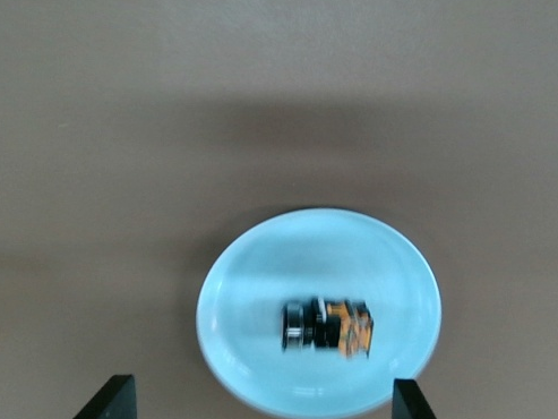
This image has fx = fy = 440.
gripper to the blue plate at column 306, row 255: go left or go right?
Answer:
right
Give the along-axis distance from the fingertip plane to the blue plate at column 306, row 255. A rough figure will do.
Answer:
17 centimetres
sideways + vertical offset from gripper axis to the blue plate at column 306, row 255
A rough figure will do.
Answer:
2 centimetres to the right, then 2 centimetres up
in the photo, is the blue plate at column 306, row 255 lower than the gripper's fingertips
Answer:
no
